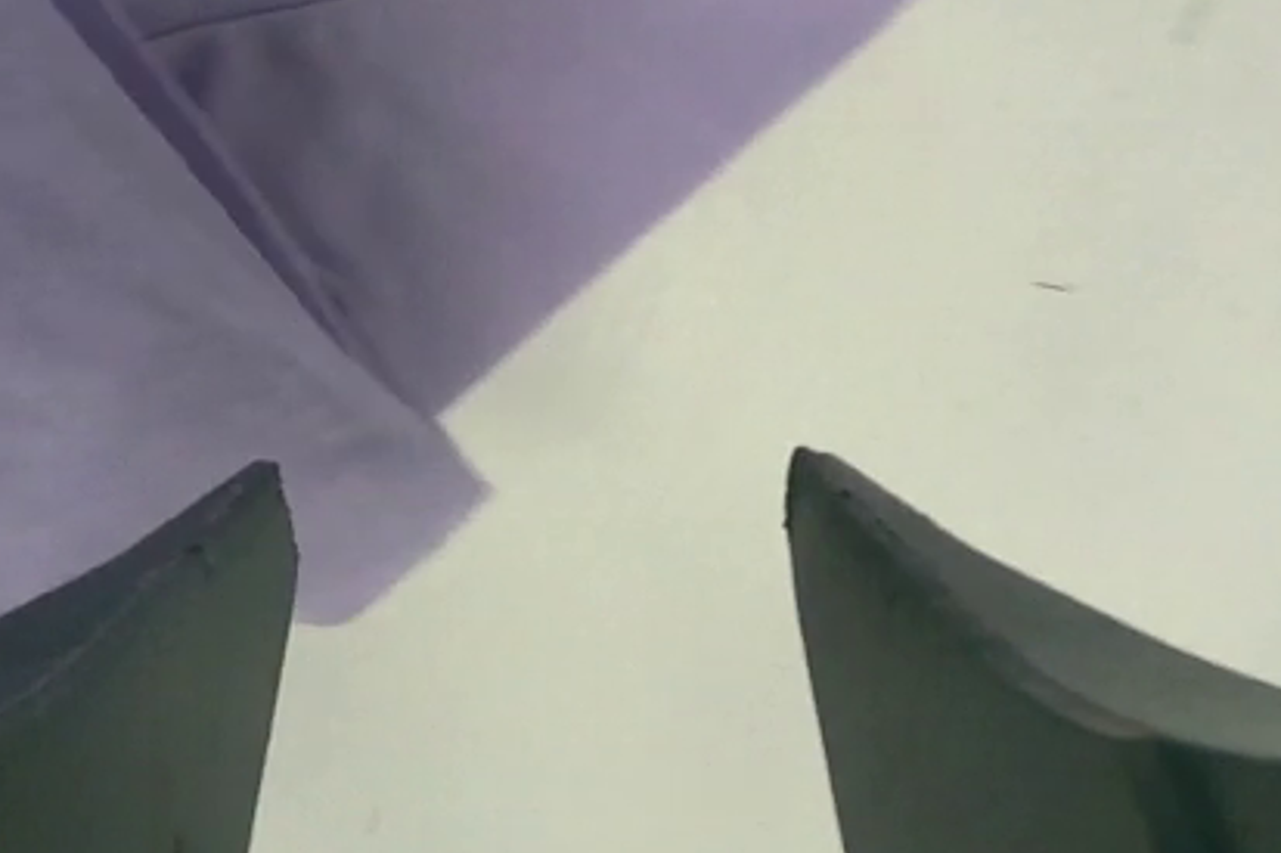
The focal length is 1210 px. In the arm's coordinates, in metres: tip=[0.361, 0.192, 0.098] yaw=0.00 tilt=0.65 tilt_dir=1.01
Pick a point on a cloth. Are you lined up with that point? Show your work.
Cloth: pixel (134, 17)
Where the gripper would land, going straight down: (363, 281)
Gap right in the picture: about -0.036 m
Gap up in the picture: about 0.051 m
Picture right, in the arm's axes = (cos(yaw), sin(yaw)) = (cos(0.00), sin(0.00)) = (1.000, 0.000)
Picture up, in the arm's axes = (-sin(yaw), cos(yaw)) = (0.000, 1.000)
Move = gap right * picture right + gap up * picture up = -0.036 * (1.000, 0.000) + 0.051 * (0.000, 1.000) = (-0.036, 0.051) m
Target = tip + move = (0.361, 0.192) + (-0.036, 0.051) = (0.325, 0.243) m
Length of the move = sqrt((-0.036)^2 + 0.051^2) = 0.062 m
Lined up (within 0.02 m)? 0.062 >= 0.02, so no
